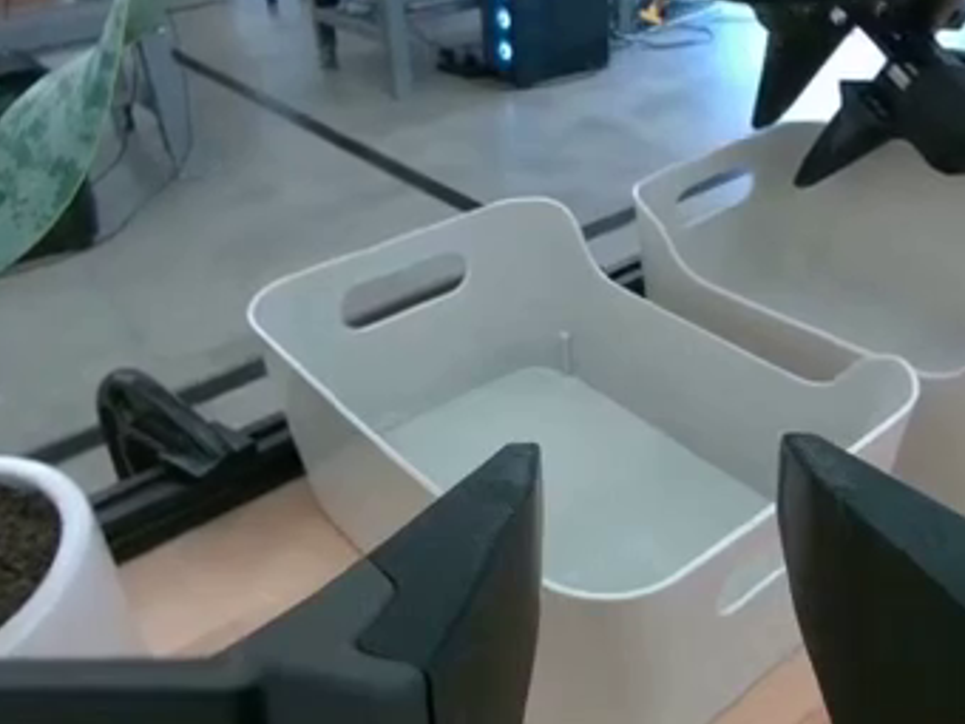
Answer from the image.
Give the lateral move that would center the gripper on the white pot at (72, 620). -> 129 mm left.
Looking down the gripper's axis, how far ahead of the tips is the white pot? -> 82 mm.
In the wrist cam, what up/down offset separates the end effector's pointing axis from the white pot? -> 86 mm down.
